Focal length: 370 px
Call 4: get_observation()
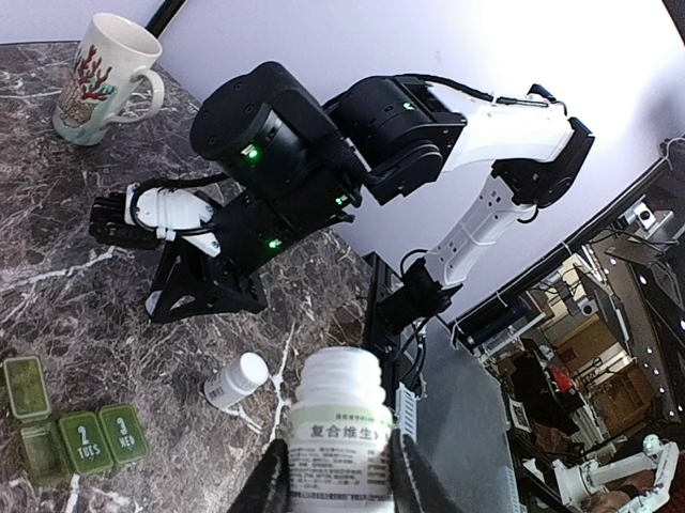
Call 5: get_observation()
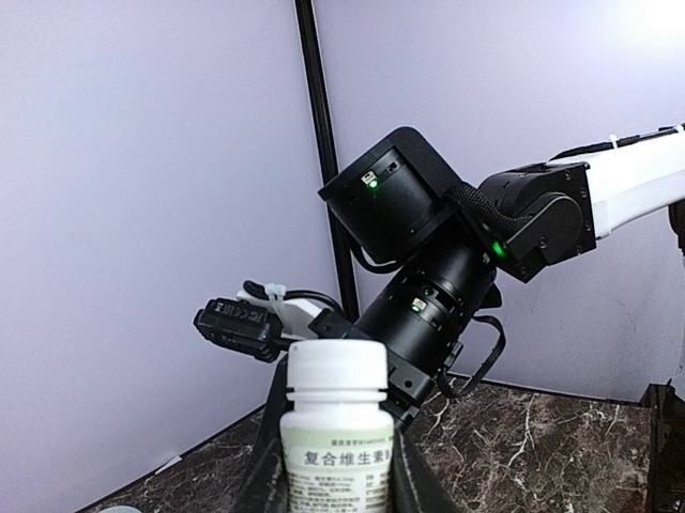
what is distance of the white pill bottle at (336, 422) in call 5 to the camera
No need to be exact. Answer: 3 inches
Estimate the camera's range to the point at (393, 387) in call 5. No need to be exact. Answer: 6 inches
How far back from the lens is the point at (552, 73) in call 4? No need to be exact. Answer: 23 inches
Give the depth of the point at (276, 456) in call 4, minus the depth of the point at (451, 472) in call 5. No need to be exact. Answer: -15 inches
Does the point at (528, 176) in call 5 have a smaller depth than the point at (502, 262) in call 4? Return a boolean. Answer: True
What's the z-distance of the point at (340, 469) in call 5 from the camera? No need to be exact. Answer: 3 inches
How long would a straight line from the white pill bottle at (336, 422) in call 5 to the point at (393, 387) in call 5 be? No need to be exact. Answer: 3 inches
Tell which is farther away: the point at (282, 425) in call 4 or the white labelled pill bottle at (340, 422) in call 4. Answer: The point at (282, 425) in call 4
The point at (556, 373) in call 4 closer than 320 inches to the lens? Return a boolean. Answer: True
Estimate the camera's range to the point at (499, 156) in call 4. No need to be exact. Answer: 12 inches
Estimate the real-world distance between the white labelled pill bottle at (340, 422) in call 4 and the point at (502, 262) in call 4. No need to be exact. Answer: 32 inches
